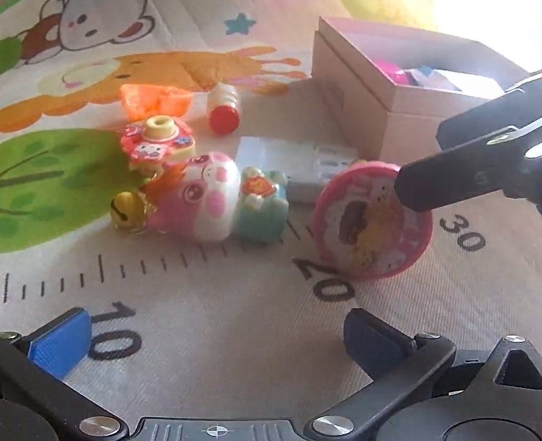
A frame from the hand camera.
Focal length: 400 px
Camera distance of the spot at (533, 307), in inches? It's roughly 7 inches from the lens.
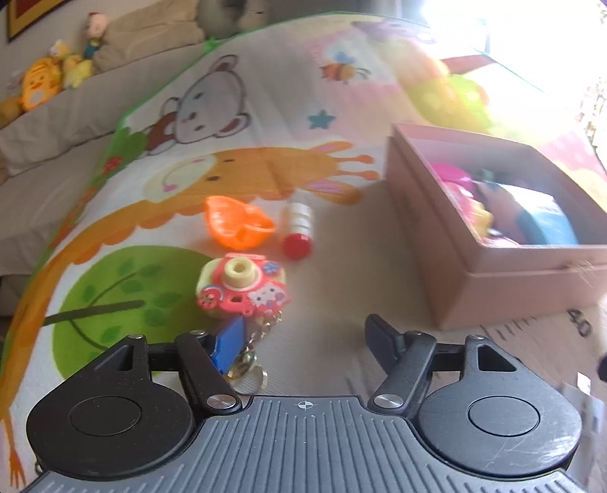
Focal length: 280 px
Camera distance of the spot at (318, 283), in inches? It's roughly 8 inches from the lens.
